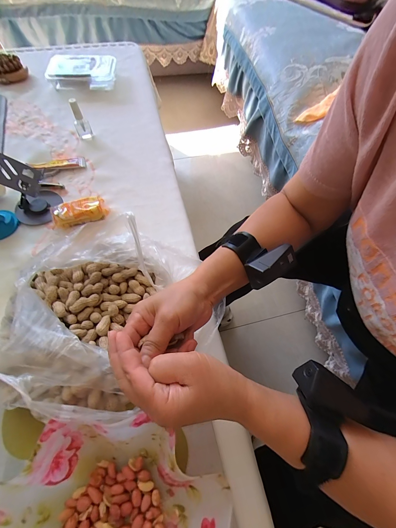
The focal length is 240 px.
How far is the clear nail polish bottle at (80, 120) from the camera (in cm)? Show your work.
Endpoints: (71, 98), (87, 139)
Physical span ≈ 9.6 cm
Span in the image = √((87 − 71)² + (139 − 98)²) = 44 px
Distance = focal length × physical span / span in the image = 240 × 9.6 / 44 = 52.4 cm
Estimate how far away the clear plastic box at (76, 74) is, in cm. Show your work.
Endpoints: (45, 72), (115, 72)
Physical span ≈ 18.4 cm
Span in the image = 115 − 45 = 70 px
Distance = focal length × physical span / span in the image = 240 × 18.4 / 70 = 63.1 cm
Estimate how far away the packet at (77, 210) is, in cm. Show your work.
Endpoints: (52, 219), (107, 205)
Physical span ≈ 10.2 cm
Span in the image = √((107 − 52)² + (219 − 205)²) = 57 px
Distance = focal length × physical span / span in the image = 240 × 10.2 / 57 = 42.9 cm
